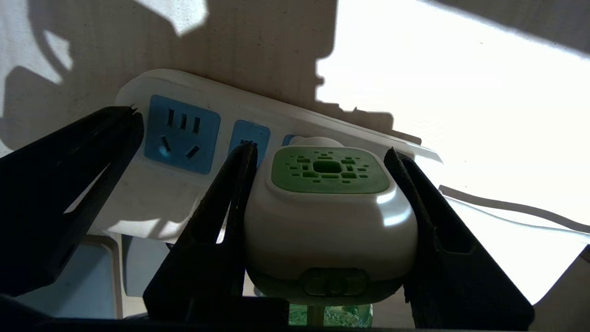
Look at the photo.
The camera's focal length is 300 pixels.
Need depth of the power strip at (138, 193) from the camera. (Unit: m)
0.193
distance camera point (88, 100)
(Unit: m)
0.179
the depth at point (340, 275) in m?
0.074
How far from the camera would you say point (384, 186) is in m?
0.084
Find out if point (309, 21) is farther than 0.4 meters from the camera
no
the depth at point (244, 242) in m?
0.082
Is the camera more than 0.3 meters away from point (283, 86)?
no
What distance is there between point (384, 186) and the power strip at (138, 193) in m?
0.169
